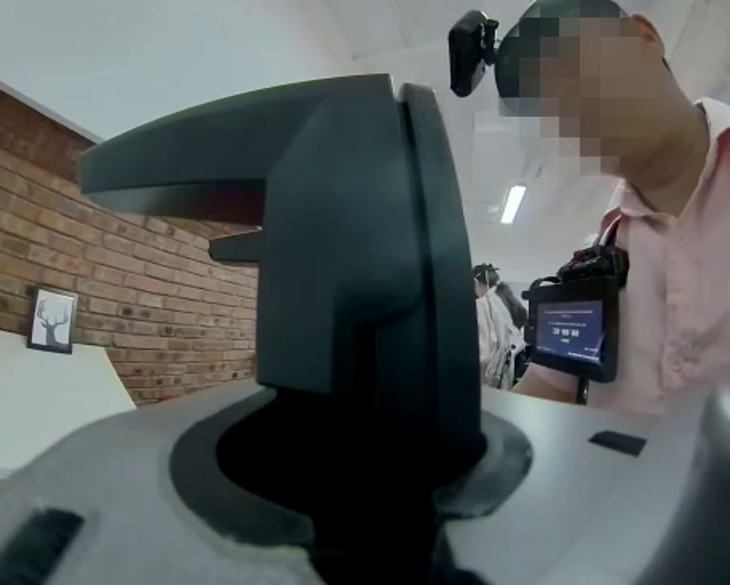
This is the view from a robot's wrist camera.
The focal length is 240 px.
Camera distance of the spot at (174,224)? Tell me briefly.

79.6cm.

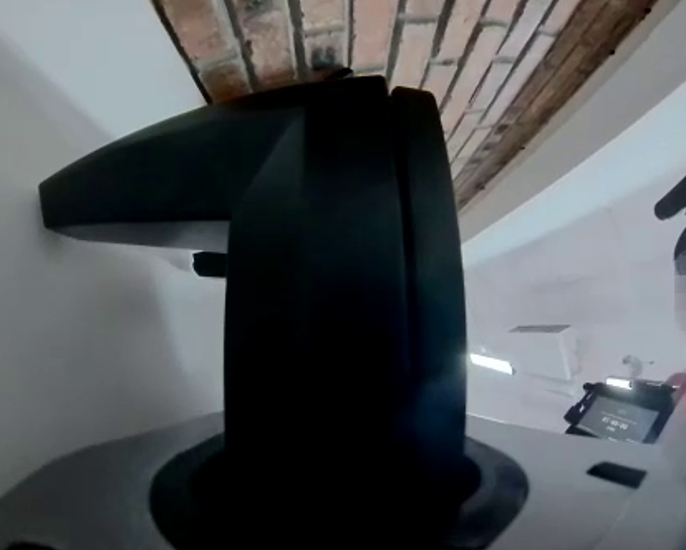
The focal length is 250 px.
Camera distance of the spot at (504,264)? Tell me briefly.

285.5cm.

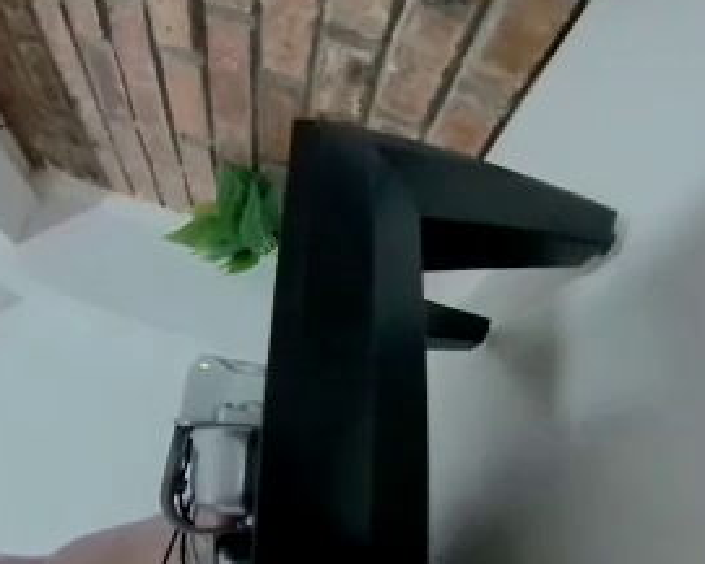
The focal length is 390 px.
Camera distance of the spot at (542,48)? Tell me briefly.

27.8cm.

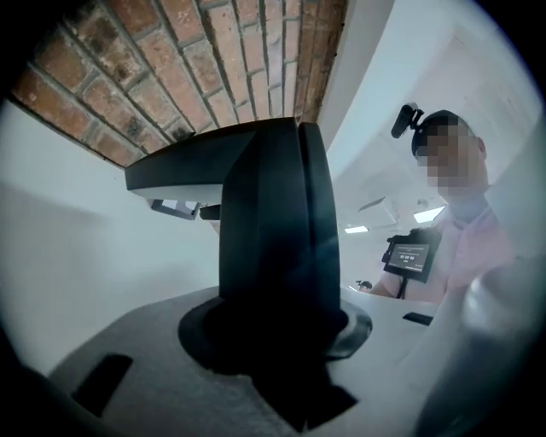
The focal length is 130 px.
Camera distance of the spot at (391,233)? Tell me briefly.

226.7cm.

